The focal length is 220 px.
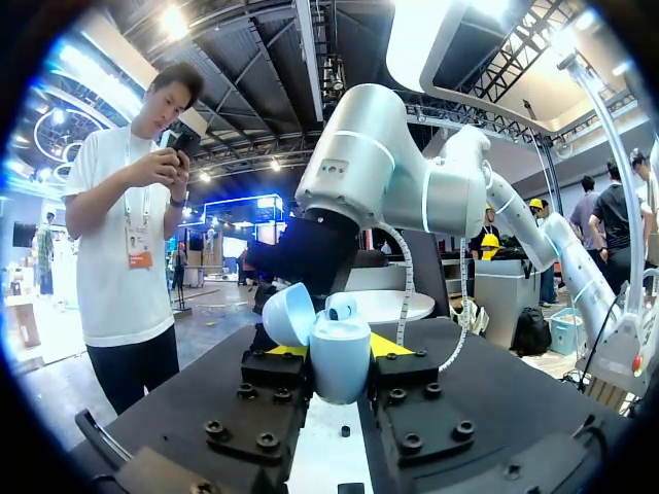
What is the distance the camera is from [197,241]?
556.9 centimetres

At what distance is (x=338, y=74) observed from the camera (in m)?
2.33

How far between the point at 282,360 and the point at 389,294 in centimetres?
121.9

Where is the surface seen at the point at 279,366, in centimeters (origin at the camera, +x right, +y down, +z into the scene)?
(-2.6, 5.0, 8.2)

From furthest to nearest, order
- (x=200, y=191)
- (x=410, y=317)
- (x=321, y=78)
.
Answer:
(x=200, y=191), (x=321, y=78), (x=410, y=317)

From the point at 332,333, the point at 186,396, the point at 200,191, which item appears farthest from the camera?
the point at 200,191

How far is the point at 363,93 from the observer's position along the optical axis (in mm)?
216

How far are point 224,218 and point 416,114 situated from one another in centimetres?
610.2

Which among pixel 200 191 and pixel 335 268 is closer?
pixel 335 268

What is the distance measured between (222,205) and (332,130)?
725.8 centimetres

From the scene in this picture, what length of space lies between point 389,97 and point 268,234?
6504 mm

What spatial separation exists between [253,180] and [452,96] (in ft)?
20.35

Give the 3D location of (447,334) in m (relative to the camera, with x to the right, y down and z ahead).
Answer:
(0.287, 0.221, 0.496)

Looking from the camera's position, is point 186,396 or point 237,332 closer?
point 186,396

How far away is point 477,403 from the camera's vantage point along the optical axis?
204mm

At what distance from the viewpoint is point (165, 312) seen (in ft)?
1.60

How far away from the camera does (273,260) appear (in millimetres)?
204

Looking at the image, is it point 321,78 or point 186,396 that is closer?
point 186,396

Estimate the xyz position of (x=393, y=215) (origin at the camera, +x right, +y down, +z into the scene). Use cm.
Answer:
(7.6, -5.1, 29.6)

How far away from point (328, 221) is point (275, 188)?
22.992 ft

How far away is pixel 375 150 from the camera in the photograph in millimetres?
199

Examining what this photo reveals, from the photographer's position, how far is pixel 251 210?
6.38 metres

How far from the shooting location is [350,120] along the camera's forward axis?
0.21 metres
